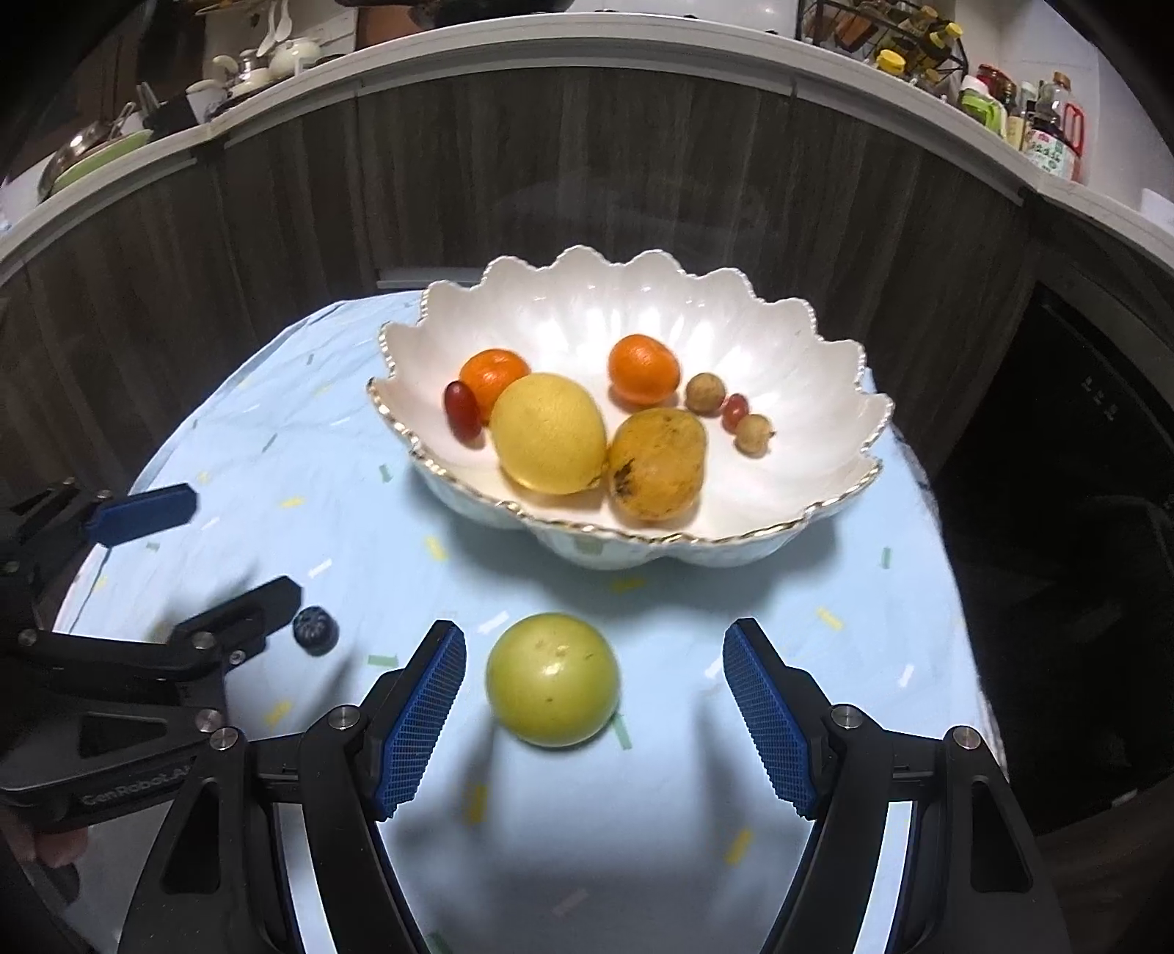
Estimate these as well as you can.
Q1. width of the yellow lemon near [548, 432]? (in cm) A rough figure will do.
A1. 5 centimeters

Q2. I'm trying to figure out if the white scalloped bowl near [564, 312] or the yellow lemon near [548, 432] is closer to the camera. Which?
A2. the yellow lemon

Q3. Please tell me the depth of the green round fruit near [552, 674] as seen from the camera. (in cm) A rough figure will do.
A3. 13 centimeters

